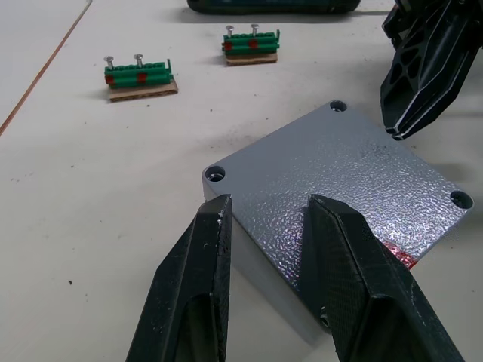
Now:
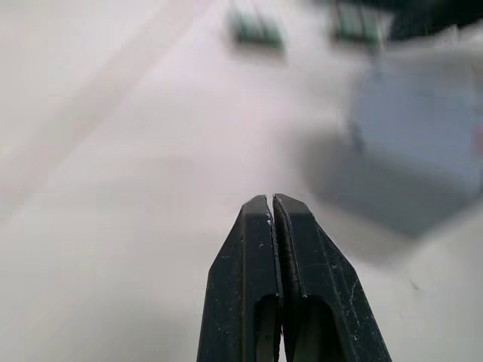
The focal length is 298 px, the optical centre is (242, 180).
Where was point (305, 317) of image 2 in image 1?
on the gripper
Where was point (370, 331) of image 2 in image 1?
on the gripper
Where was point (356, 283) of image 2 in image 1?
on the gripper
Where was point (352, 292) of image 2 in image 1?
on the gripper
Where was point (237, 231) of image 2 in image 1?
on the gripper
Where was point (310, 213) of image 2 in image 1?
on the gripper
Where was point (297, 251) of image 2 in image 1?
on the gripper
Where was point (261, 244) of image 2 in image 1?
on the gripper
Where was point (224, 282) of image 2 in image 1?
on the gripper
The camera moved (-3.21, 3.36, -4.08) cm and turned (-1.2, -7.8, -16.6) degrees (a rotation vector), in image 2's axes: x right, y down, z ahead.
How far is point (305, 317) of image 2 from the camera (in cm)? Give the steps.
Same point in image 1: it moves with the camera, so can't triangulate
Depth ~ 6.0 cm
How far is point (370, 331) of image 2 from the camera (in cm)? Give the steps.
Same point in image 1: it moves with the camera, so can't triangulate
Depth ~ 5.5 cm
